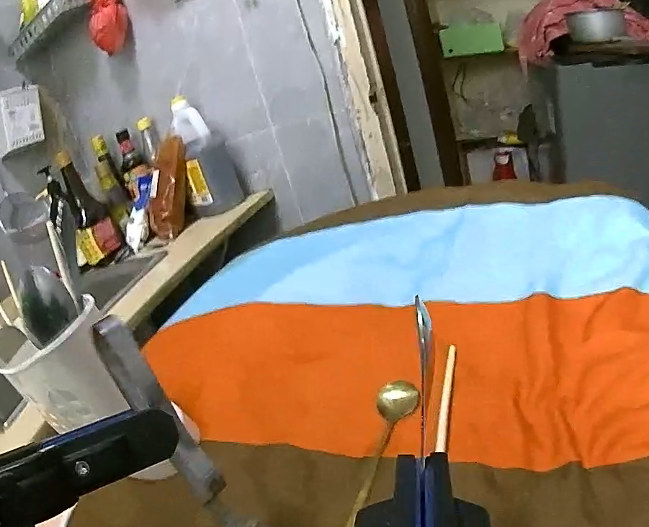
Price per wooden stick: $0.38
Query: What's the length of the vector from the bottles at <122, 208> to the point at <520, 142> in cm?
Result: 143
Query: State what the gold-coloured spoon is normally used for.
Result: It is normally used for stirring, scooping or eating food.
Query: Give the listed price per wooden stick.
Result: $0.38 per stick
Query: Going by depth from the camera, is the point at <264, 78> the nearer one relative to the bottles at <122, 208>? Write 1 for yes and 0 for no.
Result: 1
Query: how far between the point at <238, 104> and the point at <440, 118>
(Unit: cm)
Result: 128
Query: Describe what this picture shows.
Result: A gripper's camera looks across a table with a blue, orange and brown cloth, with a gold-coloured spoon and a pale stick near the jaws, a white cup of utensils on the left, and a counter of bottles against a grey wall behind.
